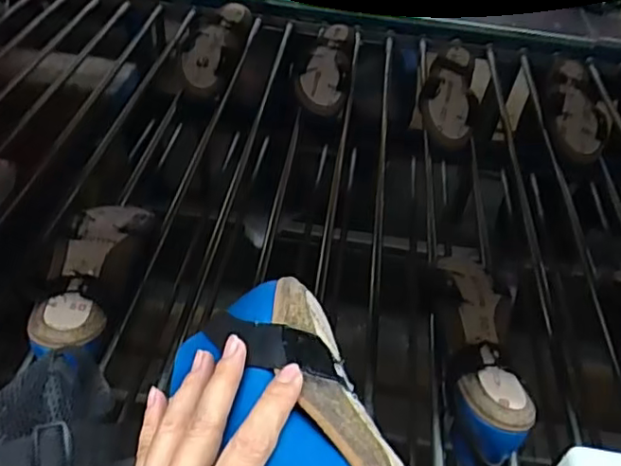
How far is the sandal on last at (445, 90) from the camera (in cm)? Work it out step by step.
Opposite edges: (447, 45), (457, 150)
Physical size ~ 16.6 cm
Size in the image = sqrt((457 - 447)**2 + (150 - 45)**2) = 105 px
Focal length ~ 600 px
Distance = focal length * physical size / size in the image = 600 * 16.6 / 105 = 94.9 cm
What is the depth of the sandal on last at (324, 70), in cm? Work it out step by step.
Opposite edges: (333, 24), (320, 116)
Physical size ~ 15.4 cm
Size in the image = sqrt((333 - 320)**2 + (116 - 24)**2) = 93 px
Distance = focal length * physical size / size in the image = 600 * 15.4 / 93 = 99.4 cm
